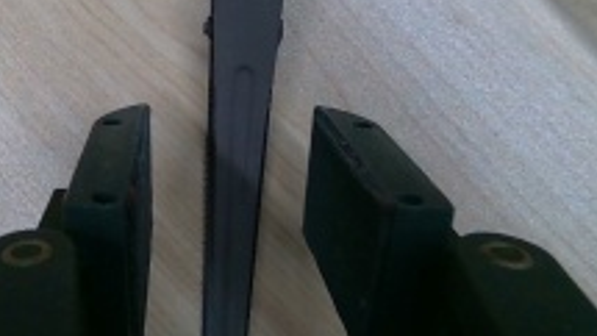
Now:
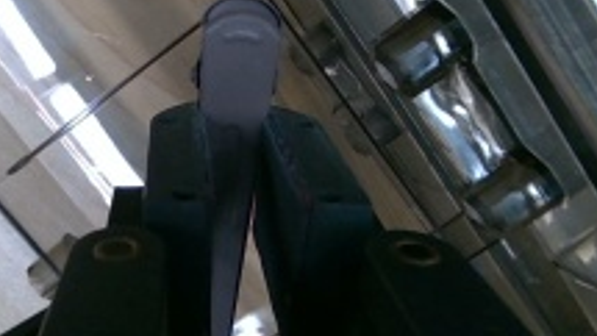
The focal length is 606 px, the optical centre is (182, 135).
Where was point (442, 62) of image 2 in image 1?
moved
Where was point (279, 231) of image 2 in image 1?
on the gripper
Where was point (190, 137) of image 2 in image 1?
on the gripper
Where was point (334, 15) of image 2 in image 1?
out of view
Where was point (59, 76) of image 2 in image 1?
out of view
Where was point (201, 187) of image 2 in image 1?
on the gripper
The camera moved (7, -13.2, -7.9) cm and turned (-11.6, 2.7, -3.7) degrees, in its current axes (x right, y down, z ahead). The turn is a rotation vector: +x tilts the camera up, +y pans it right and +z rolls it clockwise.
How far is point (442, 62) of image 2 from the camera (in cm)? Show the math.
Match in image 1: it moved, so can't triangulate
Depth by eye ≈ 8.0 cm
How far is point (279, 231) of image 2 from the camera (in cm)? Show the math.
Match in image 1: it moves with the camera, so can't triangulate
Depth by eye ≈ 8.6 cm
